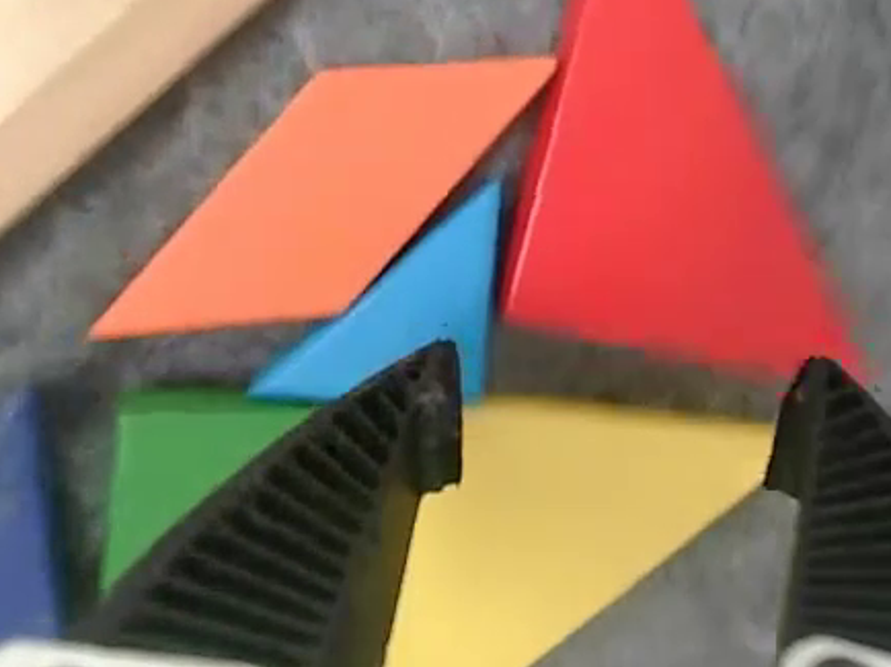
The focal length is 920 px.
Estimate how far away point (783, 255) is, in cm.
15.7
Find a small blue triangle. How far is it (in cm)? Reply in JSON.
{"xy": [401, 321], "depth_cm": 14.0}
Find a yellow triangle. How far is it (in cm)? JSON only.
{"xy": [545, 524], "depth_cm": 15.2}
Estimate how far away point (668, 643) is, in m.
0.17
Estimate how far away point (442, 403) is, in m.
0.11
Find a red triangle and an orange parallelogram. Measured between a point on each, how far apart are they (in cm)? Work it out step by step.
Red triangle: pixel (647, 198), depth ≈ 14.8 cm
Orange parallelogram: pixel (331, 198), depth ≈ 13.6 cm
Gap across the image ≈ 4.8 cm
Depth gap = 14.8 - 13.6 = 1.2 cm
Straight-line distance = √(gap across the image² + depth gap²) = √(4.8² + 1.2²) = 4.9 cm
